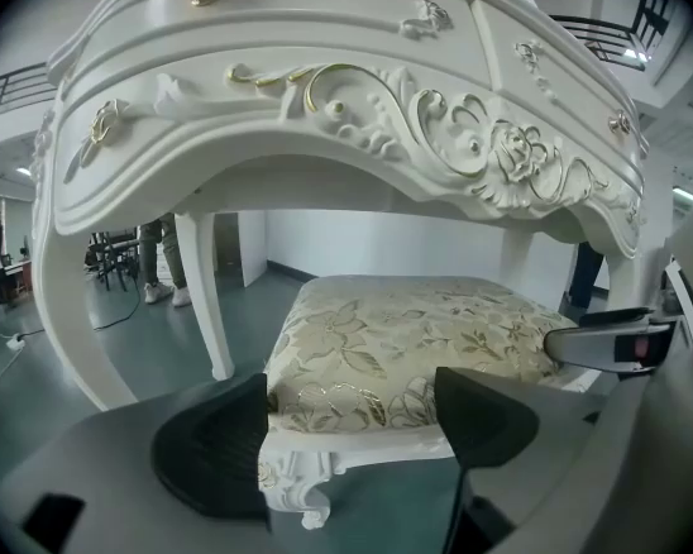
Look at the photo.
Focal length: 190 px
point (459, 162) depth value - 0.09m.
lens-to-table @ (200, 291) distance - 0.42m.
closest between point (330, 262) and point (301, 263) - Point (330, 262).
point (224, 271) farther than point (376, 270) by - 0.76m.
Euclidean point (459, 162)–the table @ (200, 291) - 0.56m.
